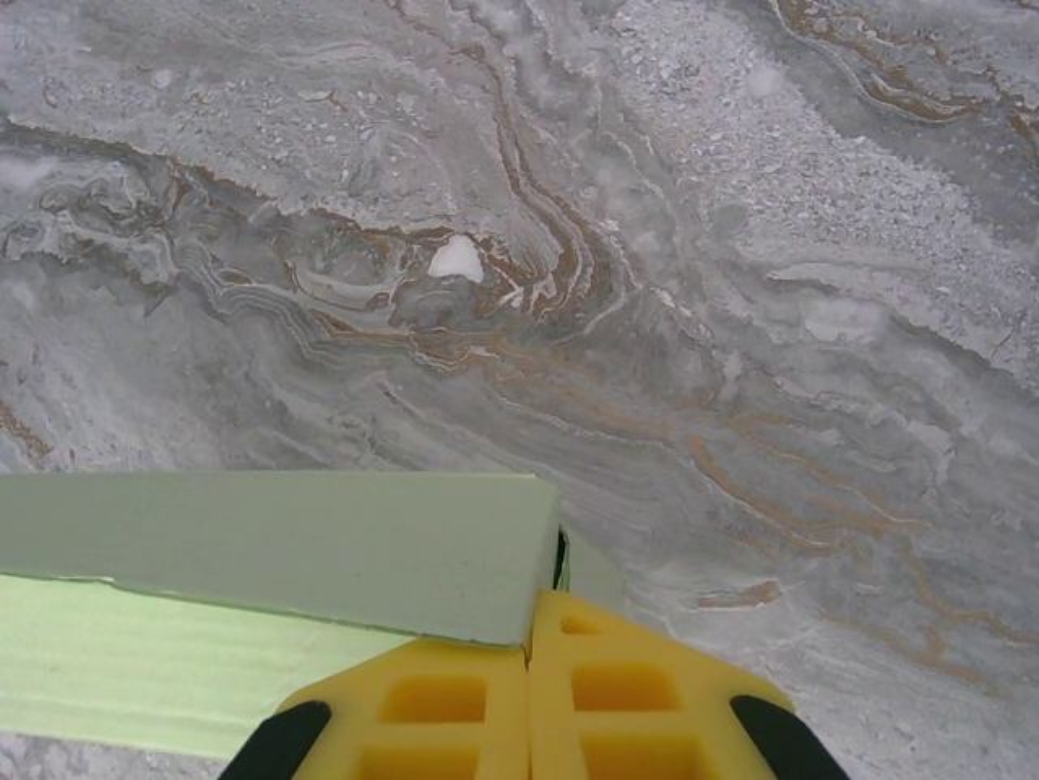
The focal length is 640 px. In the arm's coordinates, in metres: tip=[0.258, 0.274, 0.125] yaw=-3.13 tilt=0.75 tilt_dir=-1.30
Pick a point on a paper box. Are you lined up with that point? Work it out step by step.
Paper box: at (276, 551)
Where the gripper would land if lowered vertically: (610, 598)
Offset right in the image ≈ -0.037 m
Offset up in the image ≈ 0.012 m
Image right, in the arm's axes = (cos(yaw), sin(yaw)) = (cos(-3.13), sin(-3.13)) = (-1.000, -0.012)
Image up, in the arm's axes = (-sin(yaw), cos(yaw)) = (0.012, -1.000)
Move = offset right × image right + offset up × image up = -0.037 × (-1.000, -0.012) + 0.012 × (0.012, -1.000) = (0.037, -0.012) m
New position = tip + move = (0.258, 0.274) + (0.037, -0.012) = (0.295, 0.262) m
Length of the move = √(0.037² + (-0.012)²) = 0.039 m
Lined up (within 0.02 m)? 0.039 ≥ 0.02, so no
